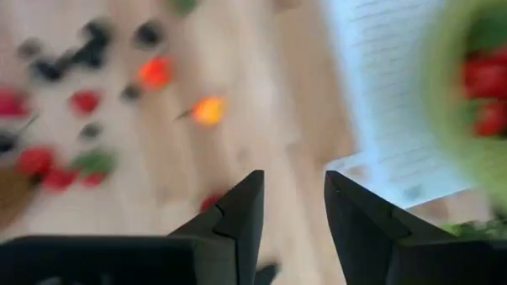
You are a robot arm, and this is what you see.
Rotating the picture 90 degrees counterclockwise, which would sit farther right, the strawberry seen at x=493, y=121 or the dark berry seen at x=148, y=34?
a: the strawberry b: the dark berry
-> a
After rotating the image a quarter turn to the left, would the dark berry seen at x=148, y=34 sit above or below the strawberry seen at x=493, y=121?
a: above b: below
-> b
To put a marker next to the strawberry seen at x=493, y=121 on the side farthest from the dark berry seen at x=148, y=34, should it go on the right or left of the strawberry seen at x=493, y=121 in the photo?
a: right b: left
-> a
